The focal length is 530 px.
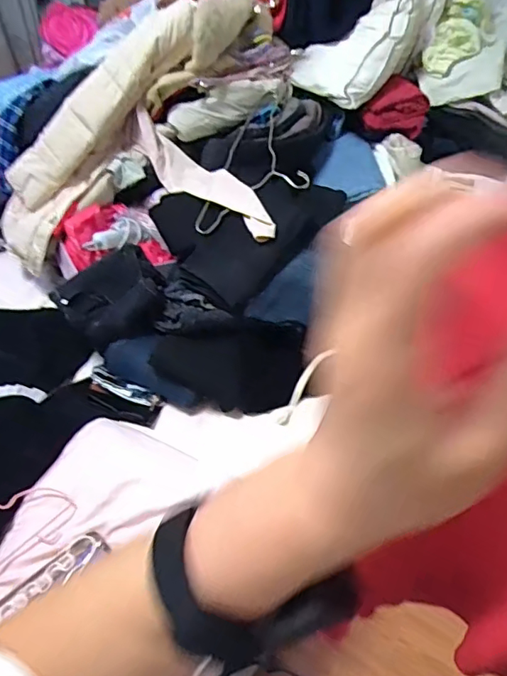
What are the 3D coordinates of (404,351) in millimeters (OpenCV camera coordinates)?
(44, 4, 153)

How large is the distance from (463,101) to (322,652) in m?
1.490

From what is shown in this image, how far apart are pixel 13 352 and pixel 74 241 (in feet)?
1.011

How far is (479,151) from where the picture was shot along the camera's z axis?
5.195ft

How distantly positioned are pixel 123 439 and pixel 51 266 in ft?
1.806

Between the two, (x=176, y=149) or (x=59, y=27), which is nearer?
(x=176, y=149)

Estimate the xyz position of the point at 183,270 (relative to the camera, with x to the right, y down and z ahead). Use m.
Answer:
(-0.152, -0.147, 1.147)

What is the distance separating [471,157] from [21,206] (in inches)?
50.77

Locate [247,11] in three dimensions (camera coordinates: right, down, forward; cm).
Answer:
(-1.5, -80.5, 130.2)

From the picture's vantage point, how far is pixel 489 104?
1.476 meters

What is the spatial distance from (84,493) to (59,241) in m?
0.655

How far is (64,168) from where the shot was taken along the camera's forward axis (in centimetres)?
130.4

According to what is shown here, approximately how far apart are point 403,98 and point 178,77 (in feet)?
1.959

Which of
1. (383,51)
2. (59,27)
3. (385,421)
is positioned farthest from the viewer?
(59,27)

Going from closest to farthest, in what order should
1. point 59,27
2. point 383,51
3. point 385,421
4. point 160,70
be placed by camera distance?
point 385,421, point 160,70, point 383,51, point 59,27

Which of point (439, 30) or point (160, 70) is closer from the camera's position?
point (160, 70)

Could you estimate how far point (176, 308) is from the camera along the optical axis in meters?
1.116

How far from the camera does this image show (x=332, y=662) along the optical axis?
1.226 meters

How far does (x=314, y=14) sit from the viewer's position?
1436 millimetres

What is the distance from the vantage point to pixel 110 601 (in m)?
0.238

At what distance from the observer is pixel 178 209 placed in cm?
125.0

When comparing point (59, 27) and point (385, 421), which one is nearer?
point (385, 421)

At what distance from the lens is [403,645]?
1.239 meters
